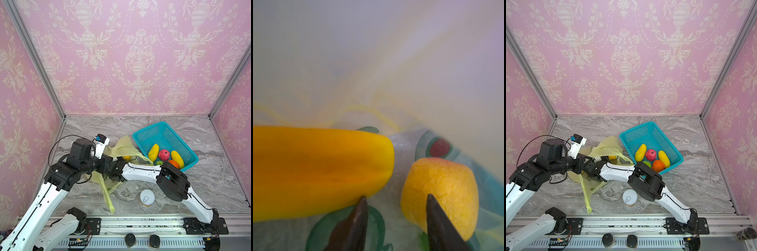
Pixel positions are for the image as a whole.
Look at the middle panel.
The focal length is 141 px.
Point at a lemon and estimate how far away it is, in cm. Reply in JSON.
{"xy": [439, 186], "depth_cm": 10.3}
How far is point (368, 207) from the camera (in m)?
0.124
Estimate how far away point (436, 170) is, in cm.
11.0
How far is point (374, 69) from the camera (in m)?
0.186
